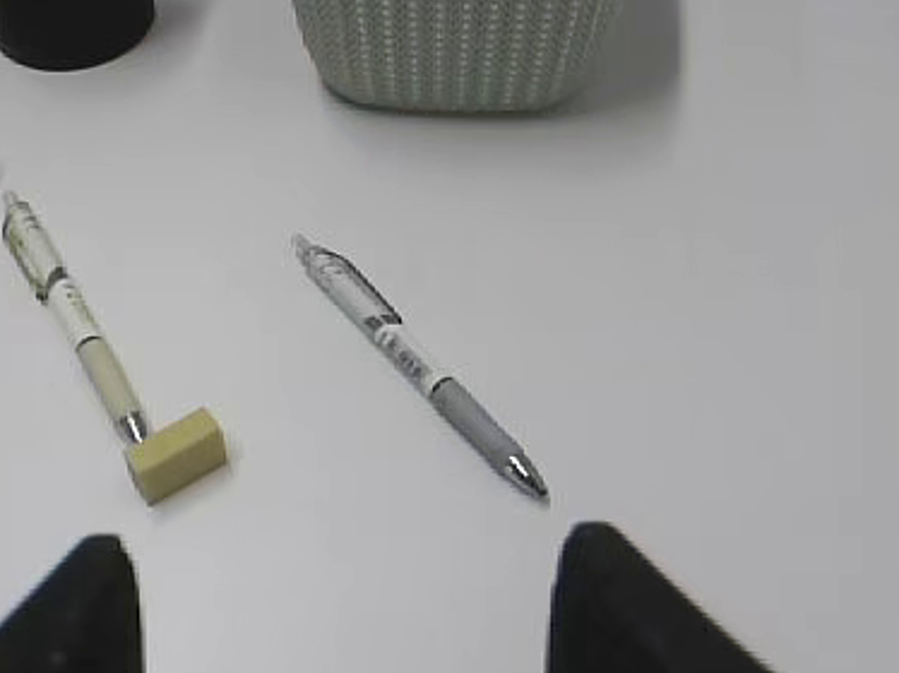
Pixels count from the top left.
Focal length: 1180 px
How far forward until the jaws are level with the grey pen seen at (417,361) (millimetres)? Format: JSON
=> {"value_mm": 282}
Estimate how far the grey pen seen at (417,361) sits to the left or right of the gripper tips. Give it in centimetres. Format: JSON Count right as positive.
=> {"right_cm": 2.9}
